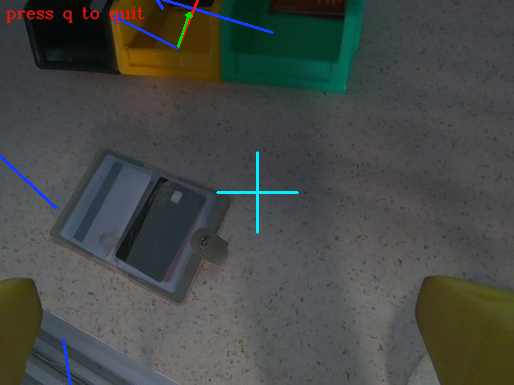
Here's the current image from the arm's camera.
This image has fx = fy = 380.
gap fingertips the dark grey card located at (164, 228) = 10 inches
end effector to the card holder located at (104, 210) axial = 9 inches
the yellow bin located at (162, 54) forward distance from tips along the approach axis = 13 inches
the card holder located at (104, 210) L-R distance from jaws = 5 inches to the left
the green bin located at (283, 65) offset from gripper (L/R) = 2 inches to the right
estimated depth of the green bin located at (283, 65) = 14 inches
